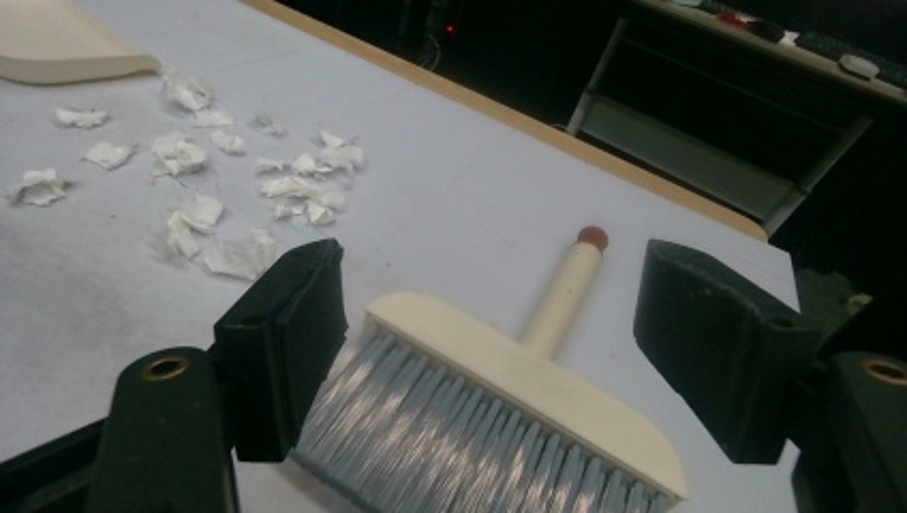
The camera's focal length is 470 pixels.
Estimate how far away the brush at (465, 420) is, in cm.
21.3
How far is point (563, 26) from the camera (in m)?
1.630
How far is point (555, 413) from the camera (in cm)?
20.9
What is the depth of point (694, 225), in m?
0.421
